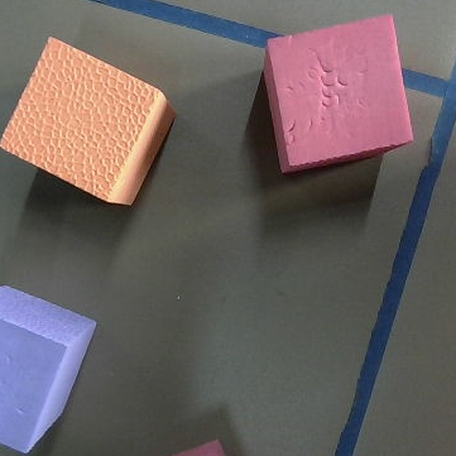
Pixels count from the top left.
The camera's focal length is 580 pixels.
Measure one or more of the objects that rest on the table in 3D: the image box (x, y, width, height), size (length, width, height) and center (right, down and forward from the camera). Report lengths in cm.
- orange foam block: [0, 38, 174, 167], [6.6, 5.9, 5.9], [-6.8, -5.2, 31.1] cm

